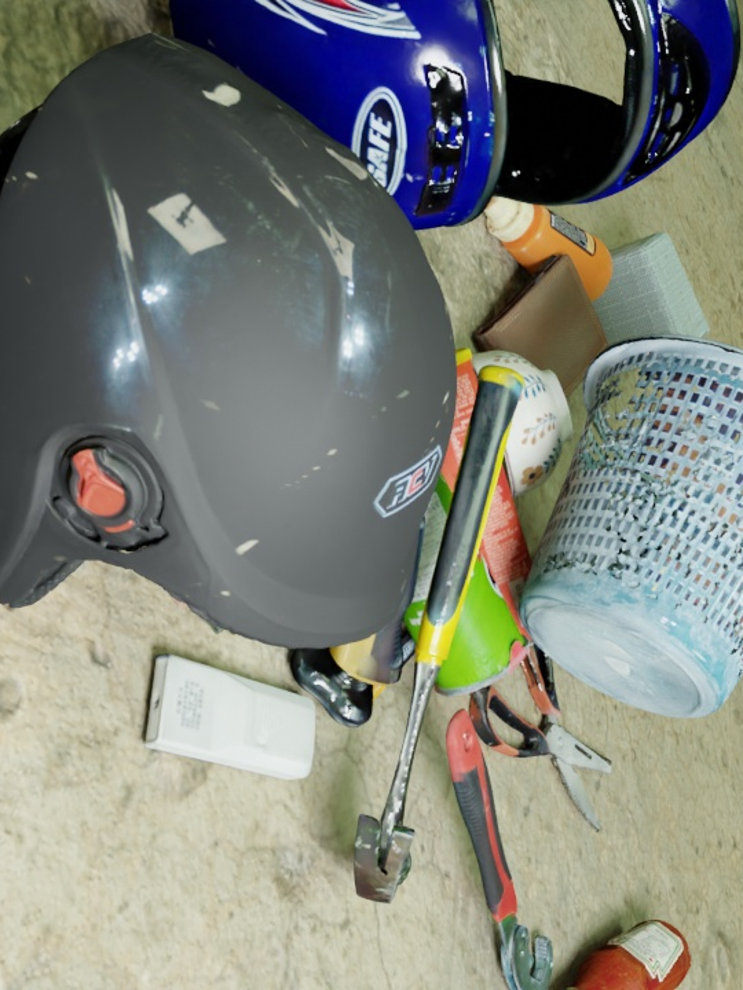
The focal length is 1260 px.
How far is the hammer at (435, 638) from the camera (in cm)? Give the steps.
Opposite edges: (496, 370), (371, 899)
True span across the line of sight ≈ 32.3 cm
Apparent span = √((496 − 371)² + (899 − 370)²) = 544 px
Depth = focal length × true span ÷ apparent span = 1260 × 32.3 ÷ 544 = 74.8 cm
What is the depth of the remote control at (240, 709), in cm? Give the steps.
Opposite edges: (148, 698), (314, 737)
True span across the line of sight ≈ 9.5 cm
Apparent span = √((314 − 148)² + (737 − 698)²) = 171 px
Depth = focal length × true span ÷ apparent span = 1260 × 9.5 ÷ 171 = 70.0 cm
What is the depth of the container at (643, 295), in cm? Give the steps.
Opposite edges: (655, 233), (695, 339)
True span across the line of sight ≈ 11.1 cm
Apparent span = √((695 − 655)² + (339 − 233)²) = 113 px
Depth = focal length × true span ÷ apparent span = 1260 × 11.1 ÷ 113 = 123.8 cm
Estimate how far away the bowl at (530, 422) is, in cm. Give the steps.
Opposite edges: (489, 350), (532, 487)
True span across the line of sight ≈ 10.8 cm
Apparent span = √((532 − 489)² + (487 − 350)²) = 144 px
Depth = focal length × true span ÷ apparent span = 1260 × 10.8 ÷ 144 = 94.5 cm
